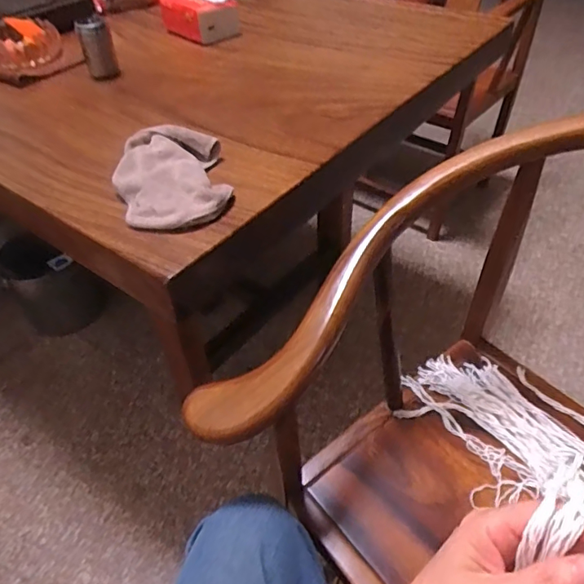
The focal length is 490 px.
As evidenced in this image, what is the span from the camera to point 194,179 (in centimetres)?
54.4

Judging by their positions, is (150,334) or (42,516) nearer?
(42,516)

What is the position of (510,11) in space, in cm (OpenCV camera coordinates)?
(58.3, -75.1, 131.8)

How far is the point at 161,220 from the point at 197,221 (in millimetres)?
38

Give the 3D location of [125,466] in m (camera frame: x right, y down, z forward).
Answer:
(-0.414, 0.435, 1.225)

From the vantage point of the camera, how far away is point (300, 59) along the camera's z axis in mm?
858

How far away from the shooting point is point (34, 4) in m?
0.87

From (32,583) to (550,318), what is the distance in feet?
4.87

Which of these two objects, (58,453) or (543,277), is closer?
(58,453)

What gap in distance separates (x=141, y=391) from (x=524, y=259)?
4.220 ft

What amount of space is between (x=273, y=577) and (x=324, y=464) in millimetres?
229

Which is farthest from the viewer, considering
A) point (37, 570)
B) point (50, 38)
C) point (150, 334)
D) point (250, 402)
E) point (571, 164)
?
point (571, 164)

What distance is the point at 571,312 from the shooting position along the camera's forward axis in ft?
4.85

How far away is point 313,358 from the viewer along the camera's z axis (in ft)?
1.63

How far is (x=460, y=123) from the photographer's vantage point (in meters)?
1.44

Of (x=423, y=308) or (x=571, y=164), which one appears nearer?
(x=423, y=308)

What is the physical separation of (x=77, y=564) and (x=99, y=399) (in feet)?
1.50

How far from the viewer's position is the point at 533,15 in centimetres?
143.0

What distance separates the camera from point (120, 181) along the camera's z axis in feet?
1.83

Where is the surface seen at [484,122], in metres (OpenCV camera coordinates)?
(0.685, -0.603, 1.759)

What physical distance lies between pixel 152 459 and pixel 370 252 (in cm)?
93.7

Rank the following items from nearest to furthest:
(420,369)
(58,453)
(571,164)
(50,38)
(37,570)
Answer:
(420,369) → (50,38) → (37,570) → (58,453) → (571,164)

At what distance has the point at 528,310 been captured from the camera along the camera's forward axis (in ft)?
4.86
